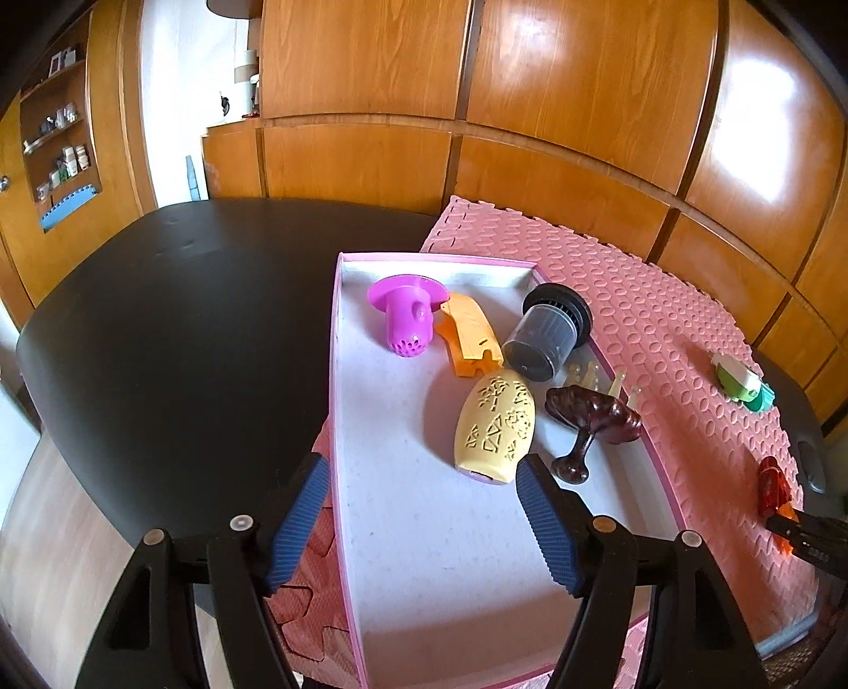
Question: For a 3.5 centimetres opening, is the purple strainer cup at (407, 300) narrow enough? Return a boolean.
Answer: false

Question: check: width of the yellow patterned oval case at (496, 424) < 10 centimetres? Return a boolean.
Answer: true

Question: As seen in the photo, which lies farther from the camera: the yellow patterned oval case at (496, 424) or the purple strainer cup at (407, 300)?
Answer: the purple strainer cup

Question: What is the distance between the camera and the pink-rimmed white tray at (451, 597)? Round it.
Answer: Close to 13 centimetres.

